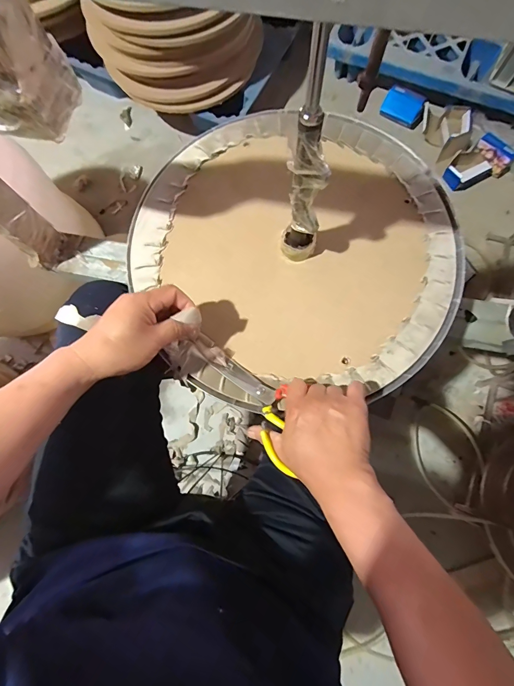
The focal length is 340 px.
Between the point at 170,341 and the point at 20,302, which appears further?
the point at 20,302

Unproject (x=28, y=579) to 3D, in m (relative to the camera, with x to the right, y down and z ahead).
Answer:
(-0.251, 0.260, 0.380)

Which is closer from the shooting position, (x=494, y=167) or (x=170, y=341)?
(x=170, y=341)

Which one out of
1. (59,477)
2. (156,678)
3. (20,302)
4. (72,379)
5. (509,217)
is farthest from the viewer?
(509,217)

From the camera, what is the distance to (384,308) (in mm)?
478

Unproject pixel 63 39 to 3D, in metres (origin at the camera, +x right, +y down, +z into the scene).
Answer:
(-0.610, -0.957, 1.088)

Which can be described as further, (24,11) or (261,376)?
(261,376)

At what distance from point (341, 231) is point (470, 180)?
0.912 m

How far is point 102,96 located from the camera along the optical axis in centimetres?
129.8

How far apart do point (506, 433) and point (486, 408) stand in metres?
0.090

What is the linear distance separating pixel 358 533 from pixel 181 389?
777mm

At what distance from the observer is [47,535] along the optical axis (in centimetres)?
44.3

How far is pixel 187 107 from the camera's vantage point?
44.44 inches

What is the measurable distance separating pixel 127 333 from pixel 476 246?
3.915ft

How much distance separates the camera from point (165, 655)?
0.902 ft

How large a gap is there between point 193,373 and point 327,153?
398 mm

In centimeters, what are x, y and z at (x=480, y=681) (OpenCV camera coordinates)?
(15.3, 23.1, 23.6)

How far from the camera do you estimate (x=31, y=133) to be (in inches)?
12.76

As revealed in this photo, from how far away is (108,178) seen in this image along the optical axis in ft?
3.998

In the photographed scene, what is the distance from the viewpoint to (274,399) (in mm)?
440

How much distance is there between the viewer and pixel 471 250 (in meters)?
1.141

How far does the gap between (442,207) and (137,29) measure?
104.9 cm

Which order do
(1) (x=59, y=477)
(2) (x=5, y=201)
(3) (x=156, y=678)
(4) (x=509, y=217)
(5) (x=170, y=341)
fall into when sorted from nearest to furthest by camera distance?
(3) (x=156, y=678)
(5) (x=170, y=341)
(1) (x=59, y=477)
(2) (x=5, y=201)
(4) (x=509, y=217)
